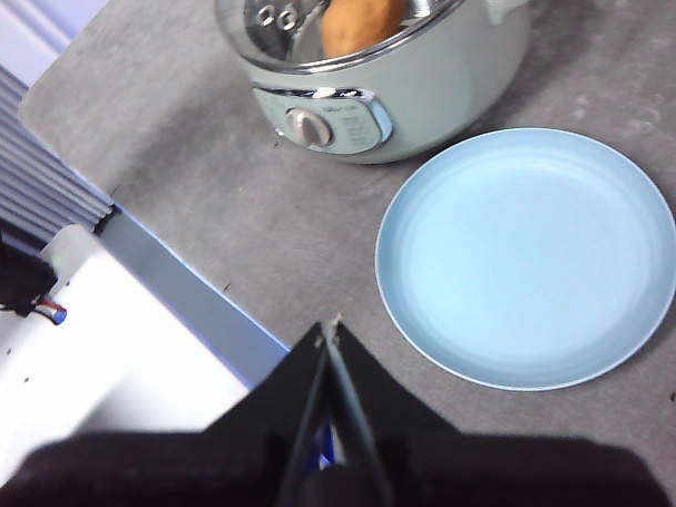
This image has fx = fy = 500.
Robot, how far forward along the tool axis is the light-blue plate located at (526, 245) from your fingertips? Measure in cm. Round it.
23 centimetres
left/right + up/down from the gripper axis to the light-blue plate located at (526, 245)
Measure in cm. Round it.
15 centimetres right; 7 centimetres down
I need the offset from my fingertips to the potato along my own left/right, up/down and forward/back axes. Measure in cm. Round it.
3 centimetres right; 10 centimetres up; 33 centimetres forward
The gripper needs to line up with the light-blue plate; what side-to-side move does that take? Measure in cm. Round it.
15 centimetres right
